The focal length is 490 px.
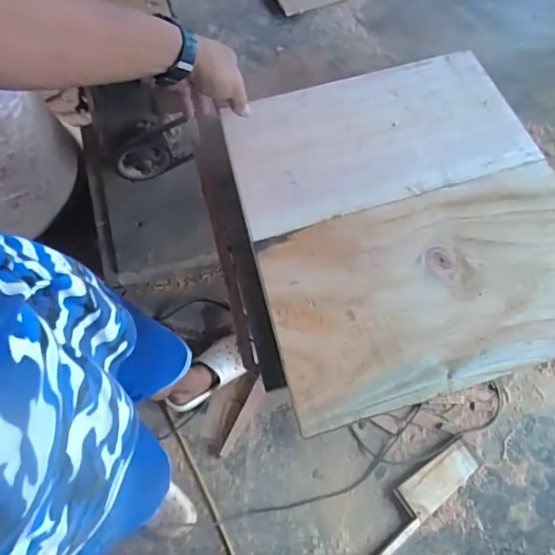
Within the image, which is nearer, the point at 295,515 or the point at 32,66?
the point at 32,66

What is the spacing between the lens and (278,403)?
4.481 ft

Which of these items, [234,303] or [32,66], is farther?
[234,303]

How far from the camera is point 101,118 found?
49.08 inches

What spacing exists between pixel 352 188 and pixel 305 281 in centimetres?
14.3

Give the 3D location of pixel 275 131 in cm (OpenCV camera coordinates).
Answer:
(-0.3, -19.8, 67.0)

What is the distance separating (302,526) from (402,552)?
0.848 ft

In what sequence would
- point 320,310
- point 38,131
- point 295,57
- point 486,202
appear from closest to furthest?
point 320,310 → point 486,202 → point 295,57 → point 38,131

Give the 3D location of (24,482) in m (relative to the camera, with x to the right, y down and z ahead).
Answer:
(-0.166, 0.135, 0.319)

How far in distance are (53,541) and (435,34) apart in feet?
2.727

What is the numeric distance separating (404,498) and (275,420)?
1.256 feet

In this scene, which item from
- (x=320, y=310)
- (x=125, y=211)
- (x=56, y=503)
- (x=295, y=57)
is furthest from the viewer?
(x=125, y=211)

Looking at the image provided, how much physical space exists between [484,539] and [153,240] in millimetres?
1154

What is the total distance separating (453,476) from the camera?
4.257ft

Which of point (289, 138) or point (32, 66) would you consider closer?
point (32, 66)

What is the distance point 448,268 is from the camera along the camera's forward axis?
611 mm

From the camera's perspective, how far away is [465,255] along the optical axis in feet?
2.036

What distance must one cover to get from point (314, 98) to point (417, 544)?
3.679ft

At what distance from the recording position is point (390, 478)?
1292 mm

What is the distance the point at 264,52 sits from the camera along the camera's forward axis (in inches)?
29.27

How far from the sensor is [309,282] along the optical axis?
600mm

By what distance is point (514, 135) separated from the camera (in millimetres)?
689

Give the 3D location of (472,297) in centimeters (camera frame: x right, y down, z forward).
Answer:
(23.7, 2.5, 60.3)
